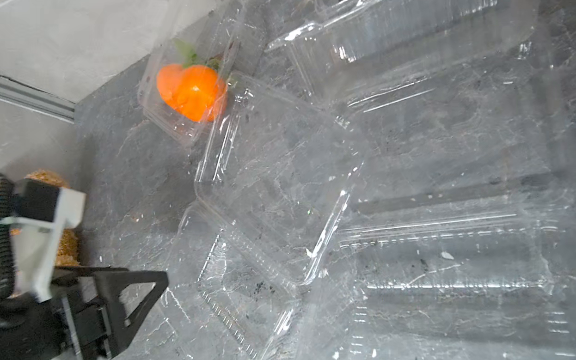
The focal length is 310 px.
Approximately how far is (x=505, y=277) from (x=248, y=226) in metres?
0.25

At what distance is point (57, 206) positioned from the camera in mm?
245

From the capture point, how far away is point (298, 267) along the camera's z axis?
32.1cm

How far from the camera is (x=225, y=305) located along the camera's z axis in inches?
14.36

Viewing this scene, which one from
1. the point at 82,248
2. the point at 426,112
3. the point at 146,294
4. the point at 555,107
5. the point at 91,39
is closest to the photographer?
the point at 555,107

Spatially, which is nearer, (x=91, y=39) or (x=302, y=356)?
(x=302, y=356)

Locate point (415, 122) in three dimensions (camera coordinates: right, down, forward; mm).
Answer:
(112, -46, 285)

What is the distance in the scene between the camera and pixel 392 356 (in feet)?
0.84

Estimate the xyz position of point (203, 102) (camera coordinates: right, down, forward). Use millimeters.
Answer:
(-99, -83, 371)

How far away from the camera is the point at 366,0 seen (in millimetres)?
333

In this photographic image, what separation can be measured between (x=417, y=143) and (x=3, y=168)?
29.94 inches

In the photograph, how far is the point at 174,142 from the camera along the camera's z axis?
47.0 cm

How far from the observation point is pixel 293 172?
0.34m

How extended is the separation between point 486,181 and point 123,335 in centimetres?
31.6

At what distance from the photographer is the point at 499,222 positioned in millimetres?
237

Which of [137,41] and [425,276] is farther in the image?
[137,41]

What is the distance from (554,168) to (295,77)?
249 millimetres

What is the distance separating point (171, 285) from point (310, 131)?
10.96 inches

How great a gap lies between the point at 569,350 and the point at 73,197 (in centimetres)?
38.3

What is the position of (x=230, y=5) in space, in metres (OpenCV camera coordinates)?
(-0.079, -0.220, 0.448)

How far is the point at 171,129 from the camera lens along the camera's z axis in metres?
0.47

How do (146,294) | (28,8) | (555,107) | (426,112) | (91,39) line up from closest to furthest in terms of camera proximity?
(555,107), (426,112), (146,294), (28,8), (91,39)

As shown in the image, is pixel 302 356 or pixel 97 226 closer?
pixel 302 356
